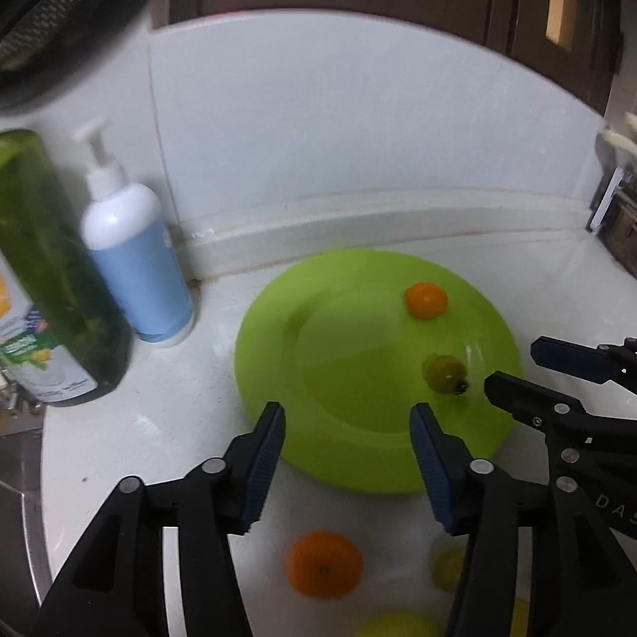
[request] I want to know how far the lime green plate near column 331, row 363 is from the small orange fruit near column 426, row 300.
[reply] 9.0 cm
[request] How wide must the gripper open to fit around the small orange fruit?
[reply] 3.7 cm
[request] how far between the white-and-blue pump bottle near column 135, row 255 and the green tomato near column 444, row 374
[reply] 21.9 cm
